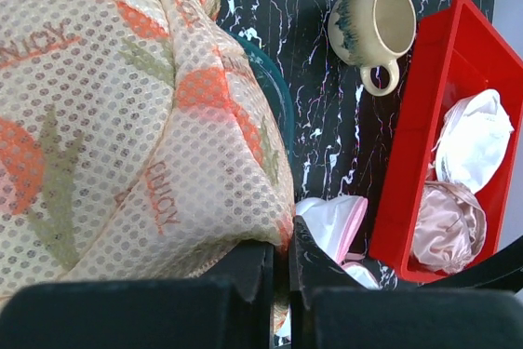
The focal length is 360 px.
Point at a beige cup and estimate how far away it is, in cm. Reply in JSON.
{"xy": [372, 24], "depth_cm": 41.2}
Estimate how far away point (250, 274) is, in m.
0.083
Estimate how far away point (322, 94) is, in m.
0.491
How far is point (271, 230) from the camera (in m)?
0.102
